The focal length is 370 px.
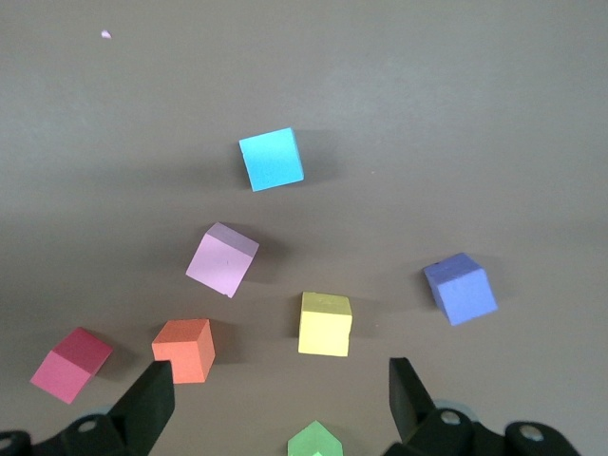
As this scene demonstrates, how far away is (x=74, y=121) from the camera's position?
0.455m

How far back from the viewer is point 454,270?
0.456m

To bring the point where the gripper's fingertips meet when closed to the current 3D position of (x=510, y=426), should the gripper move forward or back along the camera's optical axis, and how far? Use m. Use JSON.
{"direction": "back", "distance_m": 0.064}

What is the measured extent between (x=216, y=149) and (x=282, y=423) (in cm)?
41.9

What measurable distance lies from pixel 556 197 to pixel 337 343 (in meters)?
0.338

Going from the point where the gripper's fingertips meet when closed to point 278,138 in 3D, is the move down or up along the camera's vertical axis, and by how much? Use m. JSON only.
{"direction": "up", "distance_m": 0.159}

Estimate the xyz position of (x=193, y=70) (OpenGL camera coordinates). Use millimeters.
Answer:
(-135, 190, -438)

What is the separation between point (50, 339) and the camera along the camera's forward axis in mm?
532

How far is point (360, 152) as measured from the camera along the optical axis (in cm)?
46.0

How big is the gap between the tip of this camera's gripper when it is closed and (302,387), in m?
0.421

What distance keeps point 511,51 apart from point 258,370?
53.1 cm

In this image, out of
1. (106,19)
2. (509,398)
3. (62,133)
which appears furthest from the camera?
(509,398)

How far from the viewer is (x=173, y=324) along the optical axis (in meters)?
0.510

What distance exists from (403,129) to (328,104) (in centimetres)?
9.7

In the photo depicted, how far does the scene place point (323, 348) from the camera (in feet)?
1.523

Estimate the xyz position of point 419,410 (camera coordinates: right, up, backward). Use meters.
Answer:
(0.035, -0.057, -0.114)

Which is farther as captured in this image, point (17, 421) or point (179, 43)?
point (17, 421)

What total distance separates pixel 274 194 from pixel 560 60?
0.377 metres

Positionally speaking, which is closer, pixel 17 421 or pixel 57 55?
pixel 57 55

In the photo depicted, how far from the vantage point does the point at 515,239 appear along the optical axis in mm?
485

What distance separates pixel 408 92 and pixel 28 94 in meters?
0.466

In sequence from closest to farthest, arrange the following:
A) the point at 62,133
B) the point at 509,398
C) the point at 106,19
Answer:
the point at 106,19, the point at 62,133, the point at 509,398

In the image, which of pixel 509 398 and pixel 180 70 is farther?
pixel 509 398

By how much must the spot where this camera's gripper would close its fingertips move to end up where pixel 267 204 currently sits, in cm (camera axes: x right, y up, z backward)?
(-3.9, 9.2, -31.5)

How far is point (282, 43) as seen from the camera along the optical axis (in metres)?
0.429

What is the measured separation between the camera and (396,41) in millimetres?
427

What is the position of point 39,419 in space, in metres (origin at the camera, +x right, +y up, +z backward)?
(-0.415, -0.296, -0.568)
